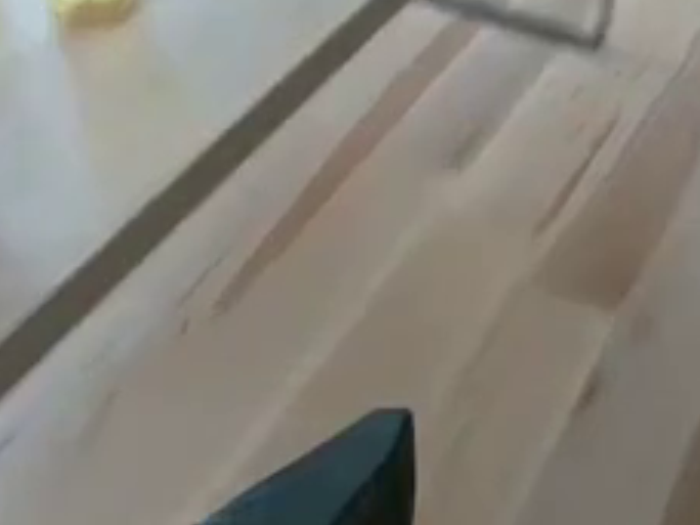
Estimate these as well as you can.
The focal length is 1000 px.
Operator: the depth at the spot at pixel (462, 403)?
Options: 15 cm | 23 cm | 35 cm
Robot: 35 cm
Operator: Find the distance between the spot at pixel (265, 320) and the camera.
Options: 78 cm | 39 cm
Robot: 39 cm
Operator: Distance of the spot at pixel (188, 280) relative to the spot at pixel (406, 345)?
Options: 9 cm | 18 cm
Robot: 9 cm
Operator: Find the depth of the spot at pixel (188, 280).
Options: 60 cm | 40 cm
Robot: 40 cm
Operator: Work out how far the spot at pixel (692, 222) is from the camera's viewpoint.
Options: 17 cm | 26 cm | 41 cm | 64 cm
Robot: 41 cm
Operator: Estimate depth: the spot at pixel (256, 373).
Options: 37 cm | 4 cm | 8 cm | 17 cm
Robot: 37 cm
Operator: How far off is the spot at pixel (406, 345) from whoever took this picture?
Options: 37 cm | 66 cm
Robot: 37 cm
